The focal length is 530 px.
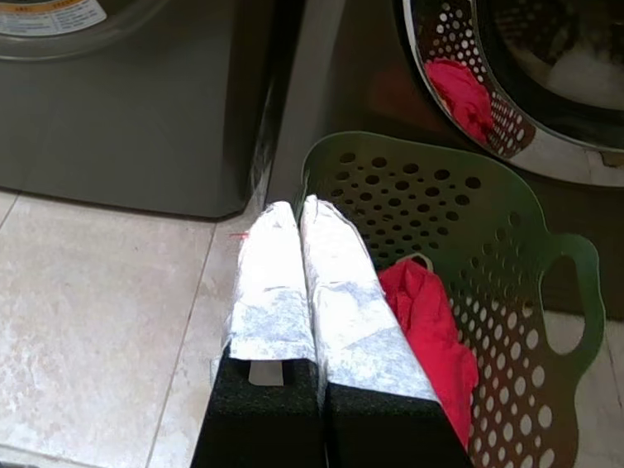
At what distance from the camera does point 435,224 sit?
73.2cm

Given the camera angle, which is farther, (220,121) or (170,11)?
(220,121)

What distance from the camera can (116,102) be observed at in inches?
26.66

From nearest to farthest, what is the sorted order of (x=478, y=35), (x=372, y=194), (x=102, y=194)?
(x=478, y=35) < (x=372, y=194) < (x=102, y=194)

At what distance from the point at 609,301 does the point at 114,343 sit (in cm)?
75.7

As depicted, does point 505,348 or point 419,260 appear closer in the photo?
point 505,348

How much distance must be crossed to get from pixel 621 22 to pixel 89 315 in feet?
2.381

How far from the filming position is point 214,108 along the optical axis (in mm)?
688

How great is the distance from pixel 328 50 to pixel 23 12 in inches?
14.49

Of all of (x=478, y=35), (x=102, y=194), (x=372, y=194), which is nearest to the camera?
(x=478, y=35)

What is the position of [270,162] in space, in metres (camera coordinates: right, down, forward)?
(-0.065, -0.106, 0.795)

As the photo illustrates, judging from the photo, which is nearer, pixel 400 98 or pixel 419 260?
pixel 400 98

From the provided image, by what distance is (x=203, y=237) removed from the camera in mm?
871

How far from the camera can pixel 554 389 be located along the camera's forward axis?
0.512 metres

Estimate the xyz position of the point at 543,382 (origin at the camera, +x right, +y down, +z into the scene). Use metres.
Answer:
(0.217, 0.141, 0.530)

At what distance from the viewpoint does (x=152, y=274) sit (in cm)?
81.2

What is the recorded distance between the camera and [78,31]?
2.026 feet

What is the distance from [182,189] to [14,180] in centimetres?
27.3

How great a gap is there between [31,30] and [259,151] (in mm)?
346

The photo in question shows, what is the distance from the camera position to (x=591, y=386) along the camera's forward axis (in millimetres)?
865

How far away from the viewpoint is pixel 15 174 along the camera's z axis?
2.606 feet

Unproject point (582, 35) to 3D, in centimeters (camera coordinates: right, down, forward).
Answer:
(25.9, -19.1, 54.6)

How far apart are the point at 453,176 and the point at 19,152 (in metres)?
0.616
